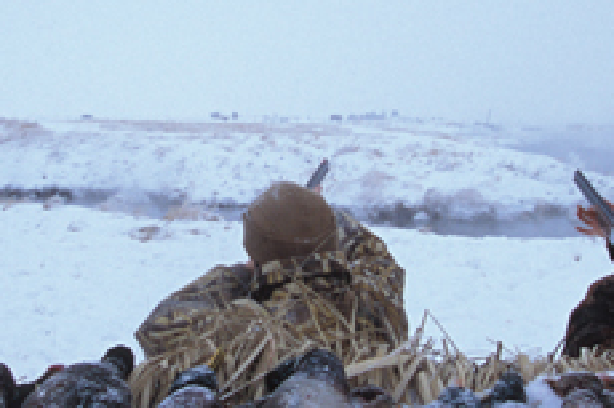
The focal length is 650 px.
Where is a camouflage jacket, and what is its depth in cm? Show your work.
Pixel: (289, 292)
Endpoints: (140, 326), (401, 273)
Span in the image = √((401 − 140)² + (326 − 273)²) = 266 px
Actual span ≈ 59.2 cm
Depth = focal length × actual span / span in the image = 650 × 59.2 / 266 = 144.7 cm
